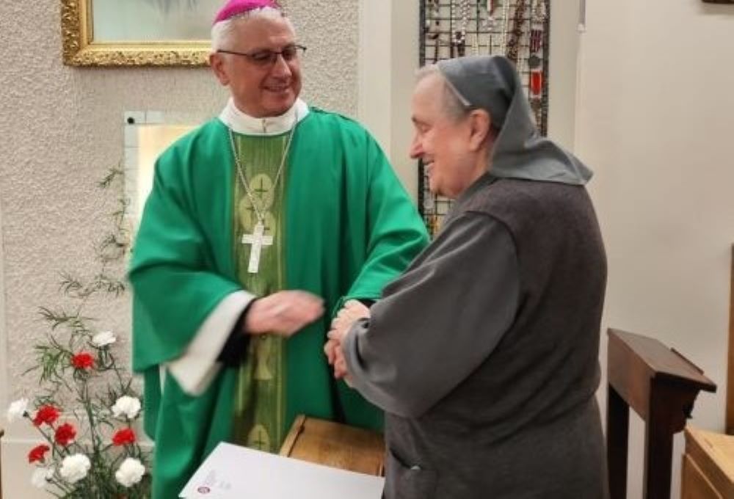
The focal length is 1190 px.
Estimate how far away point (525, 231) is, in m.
2.026
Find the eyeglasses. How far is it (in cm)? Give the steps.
Position in the image: (270, 54)
Edge pixels: (217, 51), (304, 53)
Span in pixels = √((304 - 217)² + (53 - 51)²) = 87 px
Actual span ≈ 18.9 cm
Distance = focal length × actual span / span in pixels = 1190 × 18.9 / 87 = 258.5 cm
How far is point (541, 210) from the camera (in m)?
2.040
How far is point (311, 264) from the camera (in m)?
2.607
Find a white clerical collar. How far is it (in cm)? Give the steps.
Position in the image: (261, 123)
Edge pixels: (222, 122), (305, 117)
Span in pixels = √((305 - 222)² + (122 - 117)²) = 83 px
Actual span ≈ 18.8 cm
Distance = focal length × actual span / span in pixels = 1190 × 18.8 / 83 = 269.5 cm
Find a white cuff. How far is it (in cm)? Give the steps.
Position in the image: (208, 345)
Edge pixels: (182, 389), (241, 290)
Span in pixels = √((241 - 182)² + (389 - 290)²) = 115 px
Actual span ≈ 24.2 cm
Distance = focal length × actual span / span in pixels = 1190 × 24.2 / 115 = 250.4 cm
